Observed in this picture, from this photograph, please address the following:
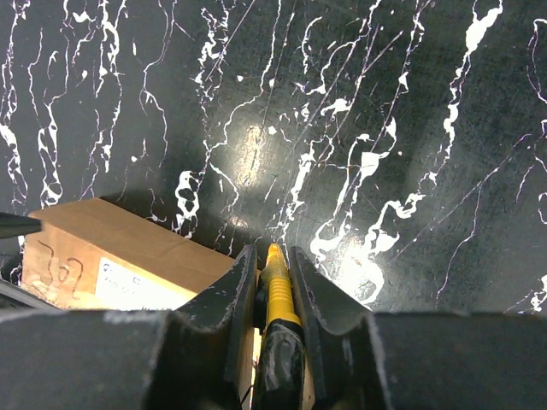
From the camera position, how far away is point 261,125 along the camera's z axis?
270 mm

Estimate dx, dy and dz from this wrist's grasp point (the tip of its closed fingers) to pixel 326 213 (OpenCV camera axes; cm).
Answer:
(4.1, -1.6, 12.0)

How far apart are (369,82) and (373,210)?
0.310ft

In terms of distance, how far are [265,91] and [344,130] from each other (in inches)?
2.74

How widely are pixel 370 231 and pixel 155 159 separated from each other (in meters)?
0.198

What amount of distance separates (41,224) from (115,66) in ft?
0.496

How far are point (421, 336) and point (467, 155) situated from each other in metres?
0.238

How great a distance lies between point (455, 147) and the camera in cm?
23.4

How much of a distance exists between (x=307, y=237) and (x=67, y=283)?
19.7 cm

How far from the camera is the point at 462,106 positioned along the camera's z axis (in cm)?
22.7

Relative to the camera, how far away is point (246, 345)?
78 mm

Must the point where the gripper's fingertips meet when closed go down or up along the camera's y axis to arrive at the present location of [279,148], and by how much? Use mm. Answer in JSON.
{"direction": "up", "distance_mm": 68}

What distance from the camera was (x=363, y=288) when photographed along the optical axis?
27.3 cm

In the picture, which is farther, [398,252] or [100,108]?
[100,108]

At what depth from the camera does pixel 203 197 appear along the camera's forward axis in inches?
11.72

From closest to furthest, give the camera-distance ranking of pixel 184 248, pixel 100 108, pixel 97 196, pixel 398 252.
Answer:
pixel 398 252 → pixel 184 248 → pixel 100 108 → pixel 97 196

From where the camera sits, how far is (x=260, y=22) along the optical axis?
0.254 m

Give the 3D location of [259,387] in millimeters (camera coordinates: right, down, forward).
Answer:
(-4, 43, 81)

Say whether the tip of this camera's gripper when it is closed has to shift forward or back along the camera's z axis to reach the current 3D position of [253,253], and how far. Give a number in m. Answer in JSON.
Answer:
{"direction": "back", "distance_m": 0.018}

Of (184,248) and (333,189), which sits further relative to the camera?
(184,248)

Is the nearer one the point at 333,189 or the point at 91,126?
the point at 333,189

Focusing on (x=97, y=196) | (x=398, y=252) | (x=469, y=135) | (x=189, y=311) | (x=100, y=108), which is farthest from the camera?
(x=97, y=196)

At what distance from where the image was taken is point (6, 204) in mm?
370

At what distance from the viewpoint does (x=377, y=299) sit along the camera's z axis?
27.1 centimetres

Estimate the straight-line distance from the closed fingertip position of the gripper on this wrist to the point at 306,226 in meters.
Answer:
0.130

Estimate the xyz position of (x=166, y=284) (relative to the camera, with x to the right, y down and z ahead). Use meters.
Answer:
(-0.079, 0.055, 0.239)

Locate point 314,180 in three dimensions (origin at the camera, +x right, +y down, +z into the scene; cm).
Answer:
(3.0, -2.2, 26.7)
